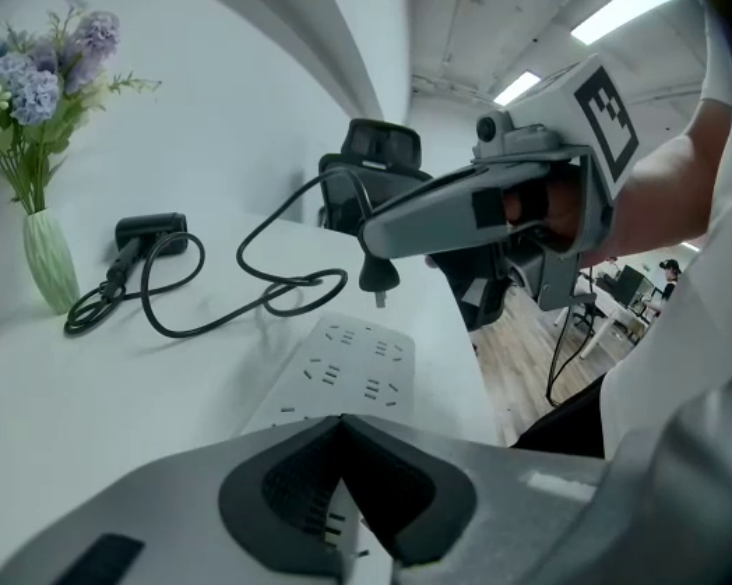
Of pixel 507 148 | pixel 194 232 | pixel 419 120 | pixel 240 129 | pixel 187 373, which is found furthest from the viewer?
pixel 419 120

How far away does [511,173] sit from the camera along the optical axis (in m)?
0.085

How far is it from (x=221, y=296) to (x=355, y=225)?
0.899m

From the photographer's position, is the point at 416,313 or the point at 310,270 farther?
the point at 310,270

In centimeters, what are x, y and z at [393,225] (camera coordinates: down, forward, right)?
(-3.4, 10.6, 1.4)

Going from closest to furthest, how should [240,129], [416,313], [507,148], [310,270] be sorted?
[507,148] → [416,313] → [310,270] → [240,129]

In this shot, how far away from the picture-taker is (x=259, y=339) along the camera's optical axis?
0.606 feet

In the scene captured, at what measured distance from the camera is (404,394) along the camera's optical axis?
0.442ft

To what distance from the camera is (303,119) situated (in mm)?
757

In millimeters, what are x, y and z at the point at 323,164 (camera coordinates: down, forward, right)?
(-603, 893, -186)

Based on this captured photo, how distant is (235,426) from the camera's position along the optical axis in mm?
111

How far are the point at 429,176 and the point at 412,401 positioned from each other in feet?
3.125

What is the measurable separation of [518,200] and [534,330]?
2.922m

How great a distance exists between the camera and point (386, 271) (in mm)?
133

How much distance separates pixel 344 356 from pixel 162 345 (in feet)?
0.566

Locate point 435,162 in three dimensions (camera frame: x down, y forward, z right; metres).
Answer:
(-2.746, 4.076, 1.498)

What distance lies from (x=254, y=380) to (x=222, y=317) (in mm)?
84

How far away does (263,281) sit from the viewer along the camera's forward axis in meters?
0.277

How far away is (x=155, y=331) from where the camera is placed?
0.150 m

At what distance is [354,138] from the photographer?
0.812 metres

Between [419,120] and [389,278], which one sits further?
[419,120]

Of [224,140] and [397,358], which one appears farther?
[224,140]

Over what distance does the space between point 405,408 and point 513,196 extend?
0.137m
